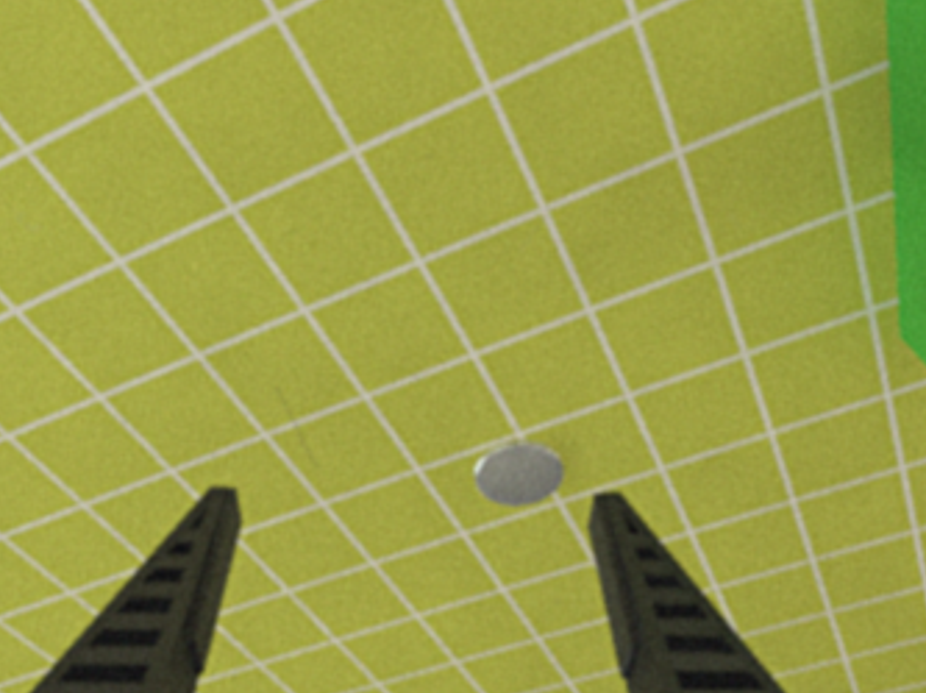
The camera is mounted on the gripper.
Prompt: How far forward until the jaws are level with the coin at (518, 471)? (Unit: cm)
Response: 4 centimeters

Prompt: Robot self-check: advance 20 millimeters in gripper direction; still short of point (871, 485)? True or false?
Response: true

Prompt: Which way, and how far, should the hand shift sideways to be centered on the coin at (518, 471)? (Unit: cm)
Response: 3 centimeters to the right

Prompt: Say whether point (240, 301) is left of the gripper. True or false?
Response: true

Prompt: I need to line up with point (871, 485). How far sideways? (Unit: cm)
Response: 13 centimeters to the right

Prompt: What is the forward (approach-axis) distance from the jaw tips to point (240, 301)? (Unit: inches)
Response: 2 inches

